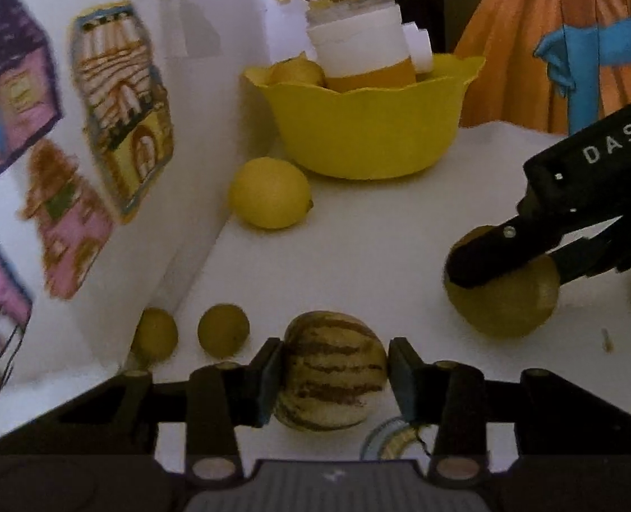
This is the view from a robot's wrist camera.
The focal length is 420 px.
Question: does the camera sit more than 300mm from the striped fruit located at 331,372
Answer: no

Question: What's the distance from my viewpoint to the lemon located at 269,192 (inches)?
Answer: about 11.9in

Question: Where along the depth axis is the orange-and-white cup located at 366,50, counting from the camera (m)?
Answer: about 0.310m

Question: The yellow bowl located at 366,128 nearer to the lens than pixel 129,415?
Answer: no

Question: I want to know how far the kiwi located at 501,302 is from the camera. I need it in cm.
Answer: about 17.3cm

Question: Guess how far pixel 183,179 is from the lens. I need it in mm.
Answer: about 260mm

